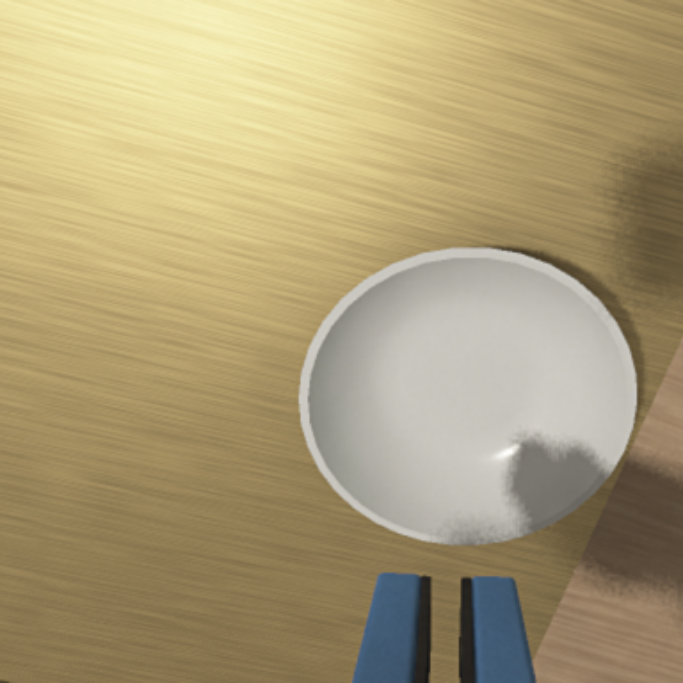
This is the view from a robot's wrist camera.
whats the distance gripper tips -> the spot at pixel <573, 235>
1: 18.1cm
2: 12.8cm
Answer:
2
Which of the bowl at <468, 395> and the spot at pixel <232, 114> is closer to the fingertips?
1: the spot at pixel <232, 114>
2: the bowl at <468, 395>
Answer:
2
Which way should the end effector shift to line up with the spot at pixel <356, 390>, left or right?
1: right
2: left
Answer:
2
